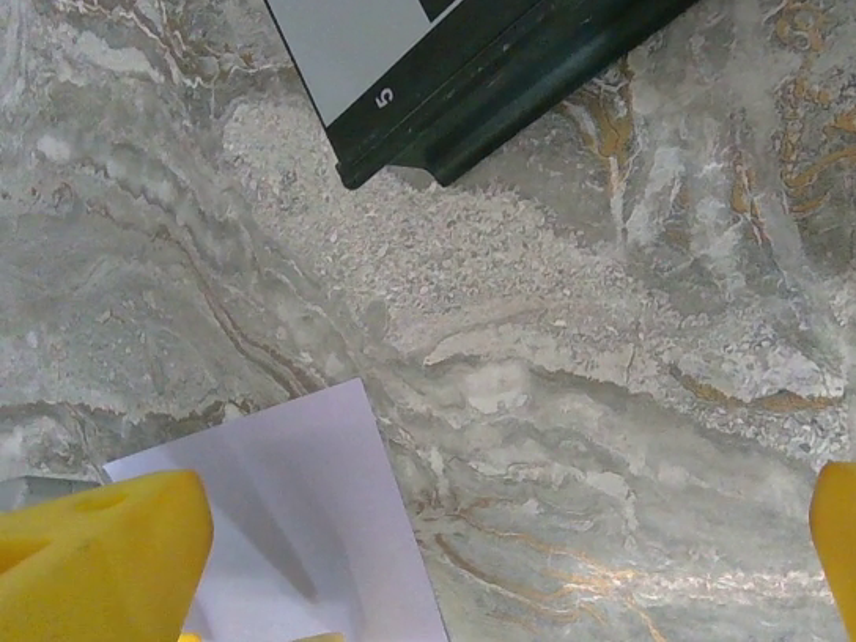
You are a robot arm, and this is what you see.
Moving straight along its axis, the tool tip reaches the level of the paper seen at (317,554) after 4in.
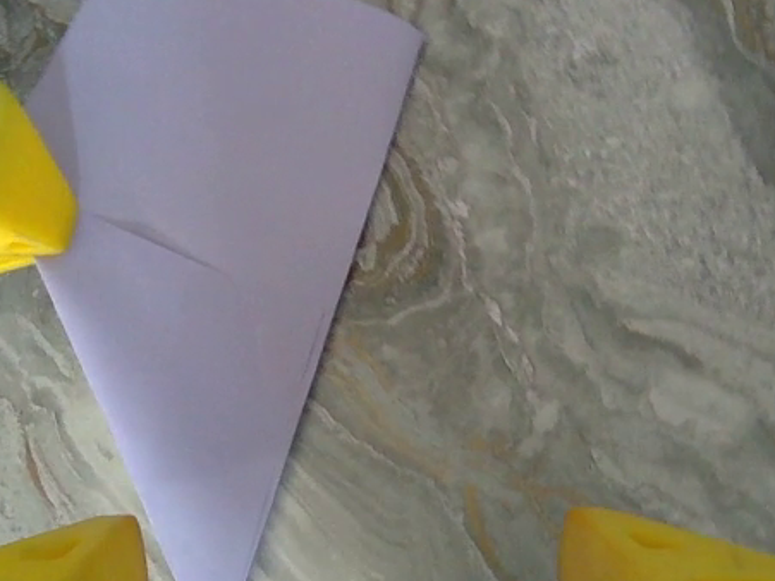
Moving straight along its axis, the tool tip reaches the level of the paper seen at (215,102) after 7in.
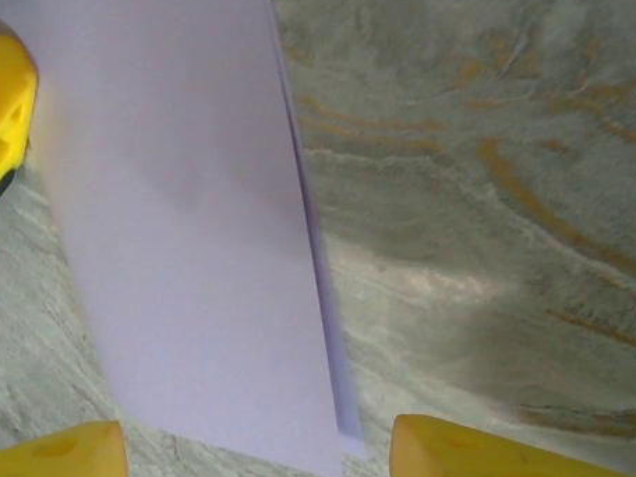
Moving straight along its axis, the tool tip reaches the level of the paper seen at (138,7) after 2in.
